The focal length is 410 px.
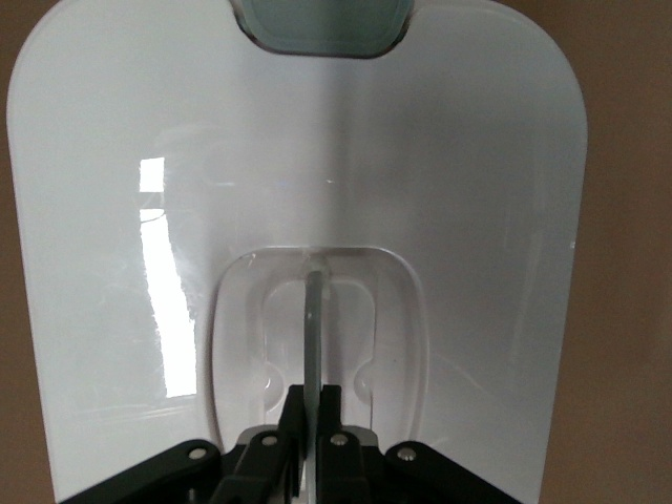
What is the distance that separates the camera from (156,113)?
8.00 inches

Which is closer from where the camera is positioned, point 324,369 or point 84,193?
point 84,193

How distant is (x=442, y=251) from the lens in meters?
0.24

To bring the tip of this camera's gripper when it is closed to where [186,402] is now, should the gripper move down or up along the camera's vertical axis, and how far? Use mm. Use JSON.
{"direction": "down", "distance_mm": 22}

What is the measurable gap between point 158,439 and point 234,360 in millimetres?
61

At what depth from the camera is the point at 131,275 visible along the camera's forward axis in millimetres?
216

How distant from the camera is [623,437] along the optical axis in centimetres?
37.3

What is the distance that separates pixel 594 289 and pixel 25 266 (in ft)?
1.31

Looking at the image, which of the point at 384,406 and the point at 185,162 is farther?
the point at 384,406

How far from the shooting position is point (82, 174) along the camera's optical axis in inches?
7.96

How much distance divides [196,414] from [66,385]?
0.07 meters

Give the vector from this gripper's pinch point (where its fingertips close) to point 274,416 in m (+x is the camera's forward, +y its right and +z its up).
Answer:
(0.074, -0.028, -0.031)

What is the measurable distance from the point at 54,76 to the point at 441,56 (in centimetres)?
19.2

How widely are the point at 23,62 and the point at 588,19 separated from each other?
0.36 m

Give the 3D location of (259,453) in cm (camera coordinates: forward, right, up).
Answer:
(11.2, -2.2, -5.5)

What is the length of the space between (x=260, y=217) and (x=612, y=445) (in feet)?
1.27

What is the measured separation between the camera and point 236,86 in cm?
20.4

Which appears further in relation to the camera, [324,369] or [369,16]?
[324,369]

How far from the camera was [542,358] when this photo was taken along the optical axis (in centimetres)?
25.9

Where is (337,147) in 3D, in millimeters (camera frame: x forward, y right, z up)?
(215, -1, 58)

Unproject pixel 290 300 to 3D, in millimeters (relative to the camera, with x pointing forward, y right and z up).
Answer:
(226, -27, -25)

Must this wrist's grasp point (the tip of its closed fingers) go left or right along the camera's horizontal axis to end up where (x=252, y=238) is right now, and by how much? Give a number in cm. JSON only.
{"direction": "left", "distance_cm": 3.7}

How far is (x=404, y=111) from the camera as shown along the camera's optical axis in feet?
0.71

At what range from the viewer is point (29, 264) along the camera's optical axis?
203mm

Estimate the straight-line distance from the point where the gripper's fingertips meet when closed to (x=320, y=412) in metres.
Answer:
0.03
